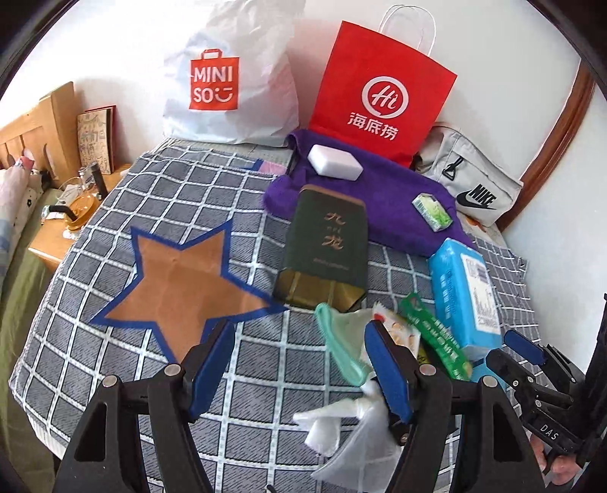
larger camera distance pixel 379,282 or pixel 174,272: pixel 379,282
distance camera to pixel 428,148 (cm): 41.5
camera-to-pixel 286,289 distance (cm): 21.5
